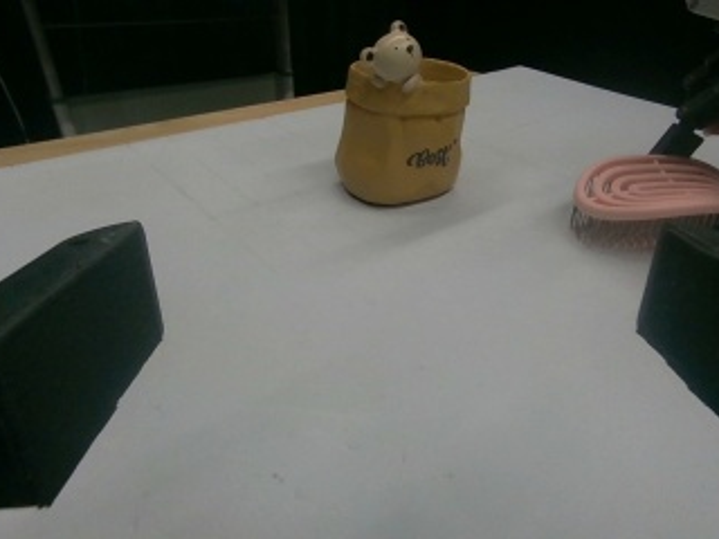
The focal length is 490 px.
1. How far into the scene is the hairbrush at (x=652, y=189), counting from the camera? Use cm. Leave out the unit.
28.1
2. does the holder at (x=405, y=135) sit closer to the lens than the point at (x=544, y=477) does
nope
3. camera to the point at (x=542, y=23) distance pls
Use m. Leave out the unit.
1.284
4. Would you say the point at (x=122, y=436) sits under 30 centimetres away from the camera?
yep
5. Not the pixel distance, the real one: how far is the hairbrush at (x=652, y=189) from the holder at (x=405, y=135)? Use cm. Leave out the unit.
14.9
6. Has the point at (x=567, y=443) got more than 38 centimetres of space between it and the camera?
nope
